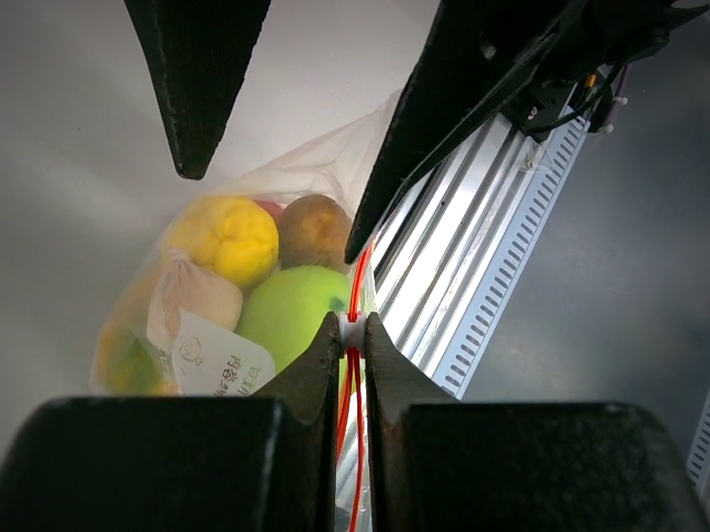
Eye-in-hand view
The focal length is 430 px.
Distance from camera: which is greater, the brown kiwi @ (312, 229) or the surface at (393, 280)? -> surface at (393, 280)
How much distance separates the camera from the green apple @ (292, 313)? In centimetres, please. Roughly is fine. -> 22
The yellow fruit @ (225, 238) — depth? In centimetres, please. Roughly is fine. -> 24
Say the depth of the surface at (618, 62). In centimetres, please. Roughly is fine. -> 42
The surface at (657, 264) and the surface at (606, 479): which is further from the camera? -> surface at (657, 264)
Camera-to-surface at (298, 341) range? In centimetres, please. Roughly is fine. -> 21
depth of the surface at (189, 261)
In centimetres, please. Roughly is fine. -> 23
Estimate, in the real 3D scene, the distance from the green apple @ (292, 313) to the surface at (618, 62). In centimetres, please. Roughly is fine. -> 41
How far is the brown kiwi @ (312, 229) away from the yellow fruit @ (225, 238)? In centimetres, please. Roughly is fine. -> 5
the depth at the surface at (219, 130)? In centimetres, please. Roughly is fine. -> 14
